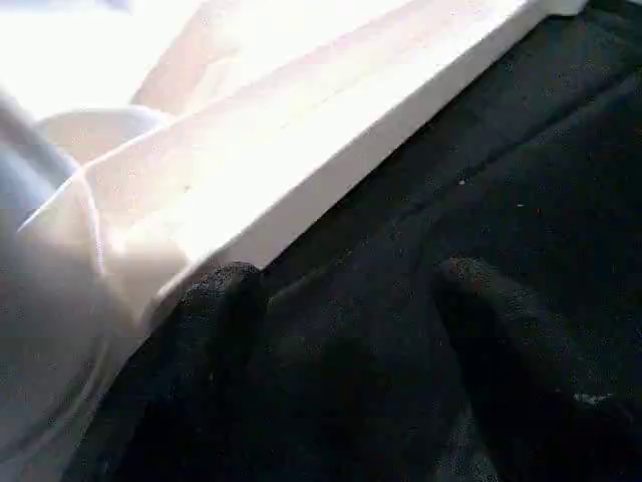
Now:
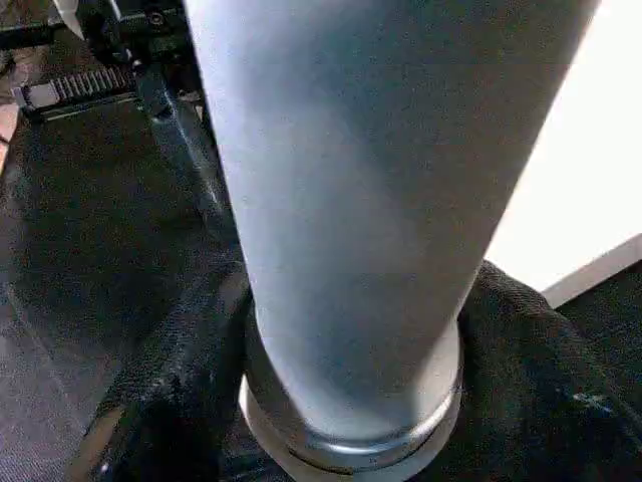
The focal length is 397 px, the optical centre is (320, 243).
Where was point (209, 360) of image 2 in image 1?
on the gripper
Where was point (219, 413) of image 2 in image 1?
on the gripper
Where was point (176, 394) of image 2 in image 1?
on the gripper
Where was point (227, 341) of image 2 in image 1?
on the gripper
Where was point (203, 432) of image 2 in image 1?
on the gripper
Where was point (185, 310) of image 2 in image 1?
on the gripper
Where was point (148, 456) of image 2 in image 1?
on the gripper
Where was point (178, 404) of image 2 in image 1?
on the gripper
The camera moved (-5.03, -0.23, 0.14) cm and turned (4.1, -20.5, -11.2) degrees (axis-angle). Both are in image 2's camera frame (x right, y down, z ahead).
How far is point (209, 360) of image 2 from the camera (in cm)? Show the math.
In image 1: it moves with the camera, so can't triangulate
Estimated depth ~ 7.3 cm
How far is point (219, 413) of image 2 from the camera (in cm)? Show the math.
In image 1: it moves with the camera, so can't triangulate
Estimated depth ~ 7.7 cm
